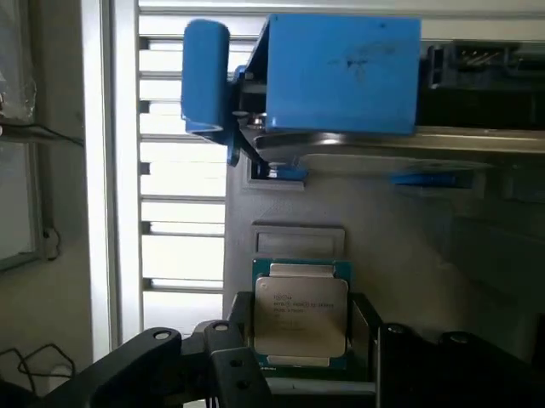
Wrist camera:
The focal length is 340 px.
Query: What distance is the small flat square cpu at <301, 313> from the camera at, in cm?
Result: About 13.7 cm from the camera.
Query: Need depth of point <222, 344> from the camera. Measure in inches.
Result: The camera is 3.7 in from point <222, 344>.
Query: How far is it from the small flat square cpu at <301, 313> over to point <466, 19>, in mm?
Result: roughly 203 mm
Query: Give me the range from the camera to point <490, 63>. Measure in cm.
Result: It's about 6.1 cm away.
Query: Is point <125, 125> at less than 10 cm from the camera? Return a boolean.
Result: false
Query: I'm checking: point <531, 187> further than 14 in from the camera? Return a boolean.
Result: false
